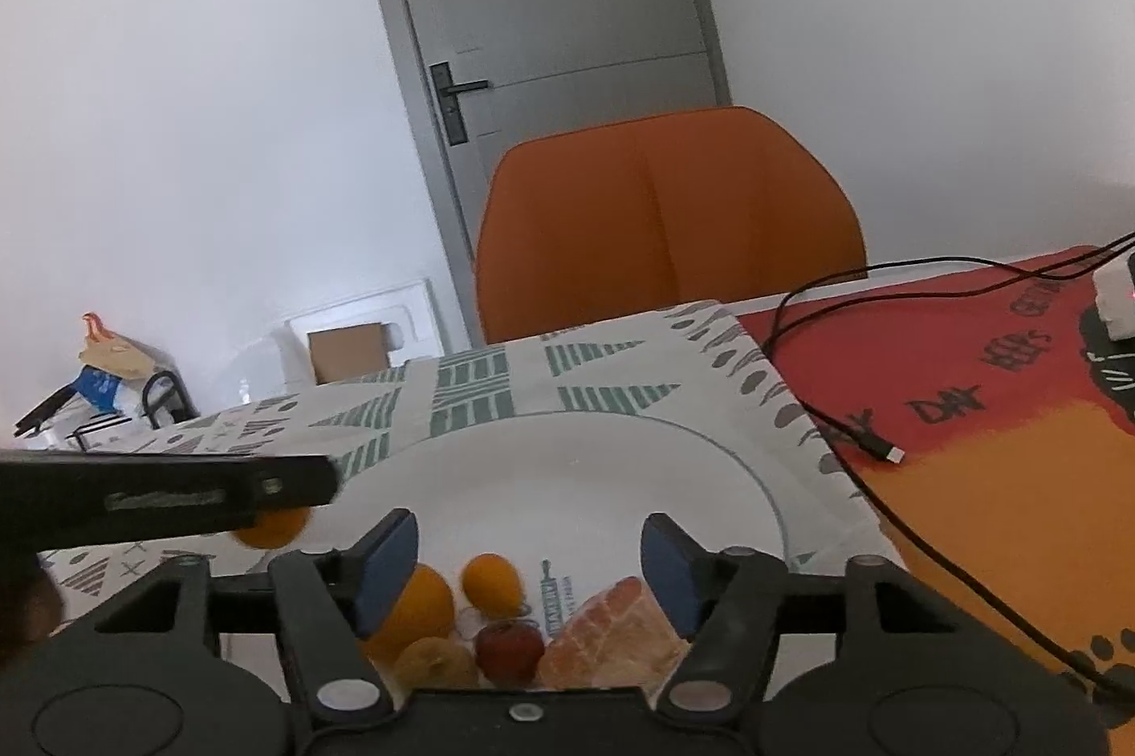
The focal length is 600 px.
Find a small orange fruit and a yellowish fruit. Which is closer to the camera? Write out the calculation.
Small orange fruit: pixel (491, 582), depth ≈ 21.1 cm
Yellowish fruit: pixel (433, 662), depth ≈ 17.8 cm
Depths: 17.8 < 21.1
Closer: yellowish fruit
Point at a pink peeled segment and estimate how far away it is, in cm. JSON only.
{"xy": [610, 632], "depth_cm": 18.2}
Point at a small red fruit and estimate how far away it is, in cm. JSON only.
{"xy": [507, 650], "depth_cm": 18.2}
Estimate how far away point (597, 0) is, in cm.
140.3
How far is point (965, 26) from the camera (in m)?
0.54
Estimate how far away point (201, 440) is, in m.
0.48
